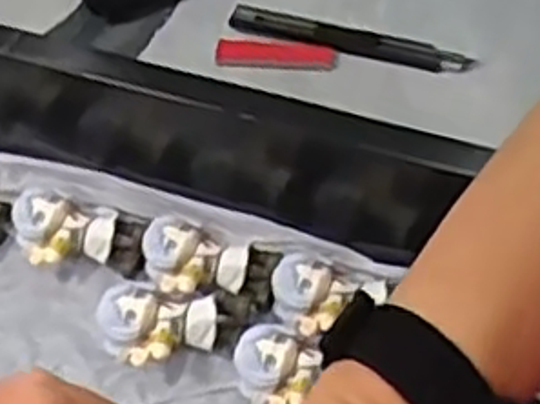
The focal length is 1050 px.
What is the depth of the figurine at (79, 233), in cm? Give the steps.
Edge pixels: (10, 220), (143, 238)
Actual span across the view ≈ 6.2 cm
Span in pixels = √((143 − 10)² + (238 − 220)²) = 134 px
Depth = focal length × actual span / span in pixels = 1050 × 6.2 / 134 = 48.6 cm
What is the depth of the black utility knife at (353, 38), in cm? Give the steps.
Edge pixels: (230, 16), (474, 66)
Actual span across the view ≈ 14.0 cm
Span in pixels = √((474 − 230)² + (66 − 16)²) = 249 px
Depth = focal length × actual span / span in pixels = 1050 × 14.0 / 249 = 59.0 cm
